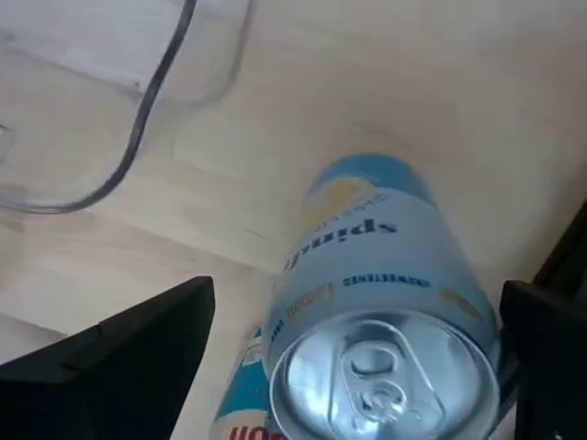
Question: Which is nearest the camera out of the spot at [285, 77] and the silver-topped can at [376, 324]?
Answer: The silver-topped can at [376, 324]

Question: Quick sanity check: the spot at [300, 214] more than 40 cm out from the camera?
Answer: No

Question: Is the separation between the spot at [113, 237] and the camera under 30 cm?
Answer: Yes

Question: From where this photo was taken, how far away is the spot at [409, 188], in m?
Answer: 0.157 m

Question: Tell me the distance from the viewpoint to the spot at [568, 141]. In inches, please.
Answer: 6.9 in

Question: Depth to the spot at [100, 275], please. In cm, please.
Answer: 24.4 cm

